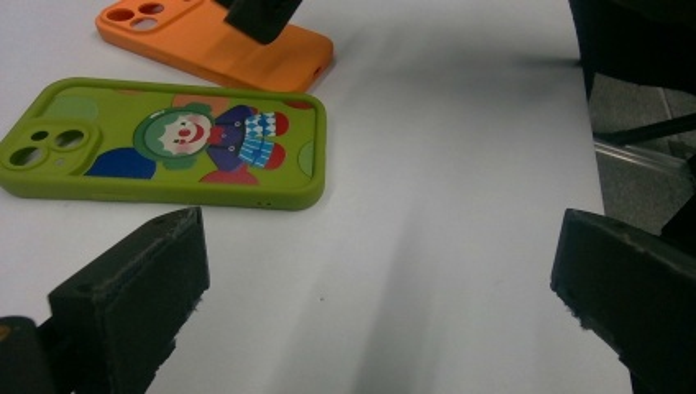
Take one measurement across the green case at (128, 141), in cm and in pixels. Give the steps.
Real size ≈ 14.9 cm
Edges: (7, 135), (324, 151)
Apparent size = √((324 − 7)² + (151 − 135)²) = 317 px
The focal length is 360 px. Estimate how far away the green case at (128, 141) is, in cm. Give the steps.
Depth = focal length × real size / apparent size = 360 × 14.9 / 317 = 16.9 cm
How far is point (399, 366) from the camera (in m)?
0.138
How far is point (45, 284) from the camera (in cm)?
14.0
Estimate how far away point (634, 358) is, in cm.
6.9
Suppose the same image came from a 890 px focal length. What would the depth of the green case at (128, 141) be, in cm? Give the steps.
Depth = focal length × real size / apparent size = 890 × 14.9 / 317 = 41.8 cm
